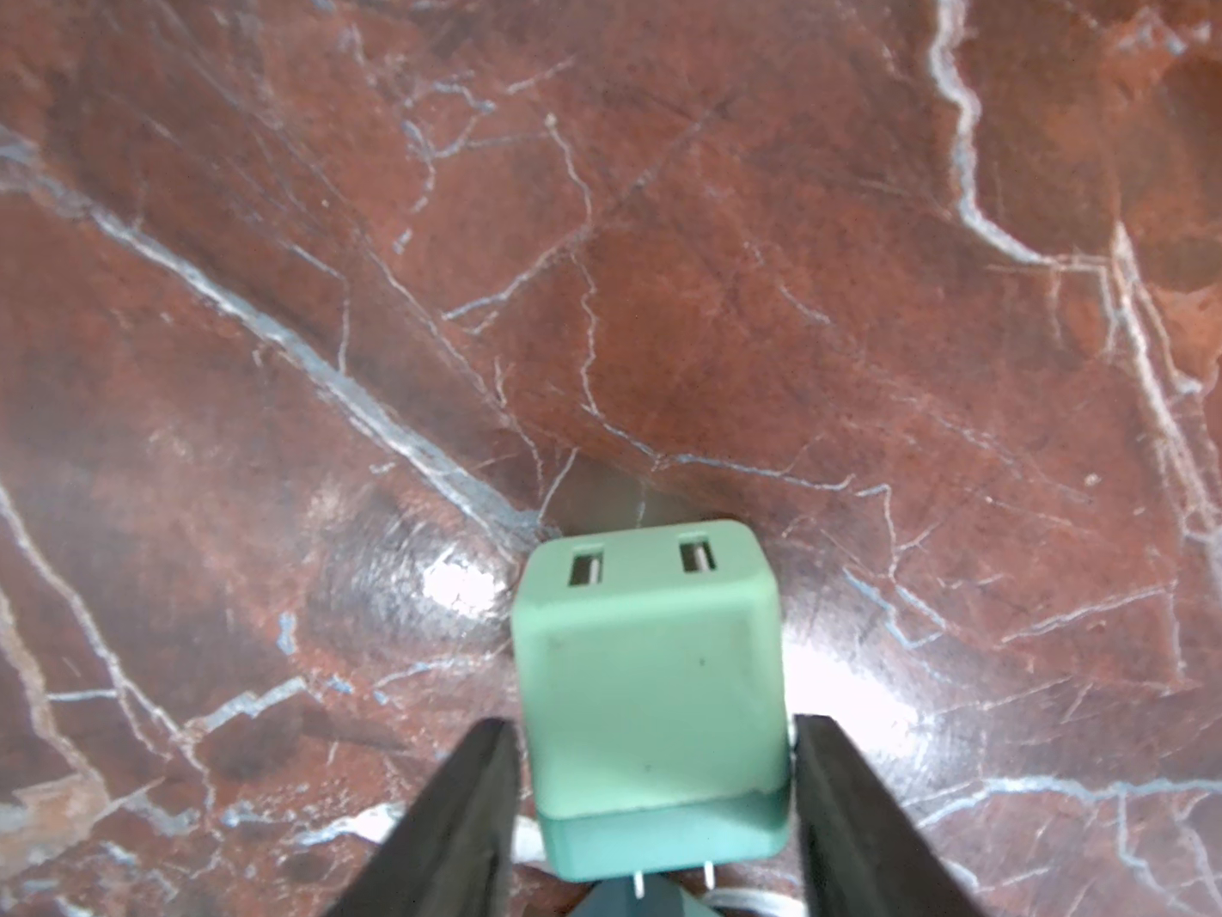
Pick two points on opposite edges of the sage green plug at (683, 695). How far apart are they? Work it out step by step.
True size: about 3.8 cm
Edge pixels: (524, 716), (782, 683)
Size in pixels = sqrt((782 - 524)^2 + (716 - 683)^2) = 260 px
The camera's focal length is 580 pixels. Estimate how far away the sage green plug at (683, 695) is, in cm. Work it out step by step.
Distance = focal length * true size / size in pixels = 580 * 3.8 / 260 = 8.5 cm
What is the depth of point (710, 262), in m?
0.095
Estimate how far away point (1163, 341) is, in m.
0.102
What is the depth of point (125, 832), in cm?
11.7
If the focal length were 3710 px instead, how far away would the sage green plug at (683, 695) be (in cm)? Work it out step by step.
Distance = focal length * true size / size in pixels = 3710 * 3.8 / 260 = 54.2 cm
